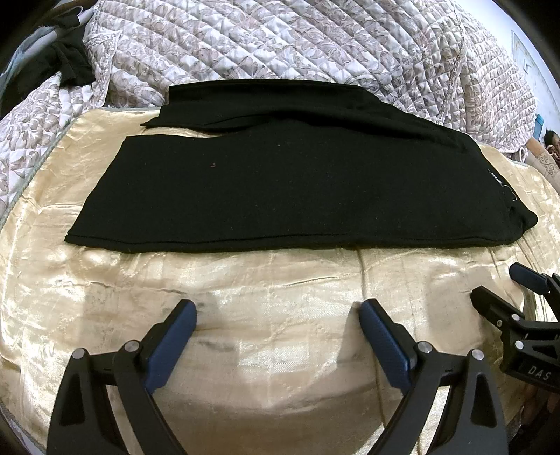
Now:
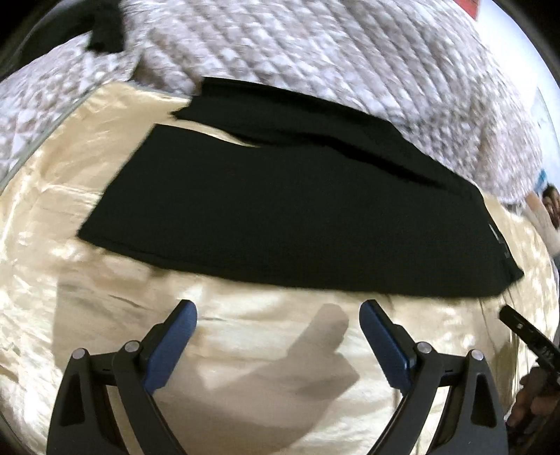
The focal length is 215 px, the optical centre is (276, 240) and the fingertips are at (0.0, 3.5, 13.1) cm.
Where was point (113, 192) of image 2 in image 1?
[95, 199]
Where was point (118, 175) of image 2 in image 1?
[97, 185]
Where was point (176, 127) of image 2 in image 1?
[144, 135]
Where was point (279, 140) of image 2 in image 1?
[250, 126]
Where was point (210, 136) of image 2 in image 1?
[178, 135]
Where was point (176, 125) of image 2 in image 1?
[145, 133]
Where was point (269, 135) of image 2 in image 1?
[239, 124]
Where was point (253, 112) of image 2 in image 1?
[218, 106]
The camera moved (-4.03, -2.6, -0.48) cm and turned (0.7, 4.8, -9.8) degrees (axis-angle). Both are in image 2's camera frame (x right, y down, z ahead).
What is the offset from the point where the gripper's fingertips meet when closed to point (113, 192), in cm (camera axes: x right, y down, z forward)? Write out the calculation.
Match in image 1: (95, 199)
Lens distortion: too large to triangulate
Depth by eye ≈ 13.9 cm
Right of the camera ≈ -13.6 cm
Down from the camera ≈ -4.0 cm
From the fingertips = (right, down, depth) - fingertips = (-13.6, -4.0, 13.9) - (0.0, 3.5, 13.1) = (-13.6, -7.5, 0.8) cm
If I closed now, would that point be between the fingertips? no
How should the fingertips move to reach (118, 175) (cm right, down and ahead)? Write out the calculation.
Match in image 1: (97, 185)
Lens distortion: too large to triangulate
Depth by eye ≈ 15.0 cm
Right of the camera ≈ -14.3 cm
Down from the camera ≈ -5.9 cm
From the fingertips = (right, down, depth) - fingertips = (-14.3, -5.9, 15.0) - (0.0, 3.5, 13.1) = (-14.3, -9.4, 1.9) cm
If I closed now, would that point be between the fingertips? no
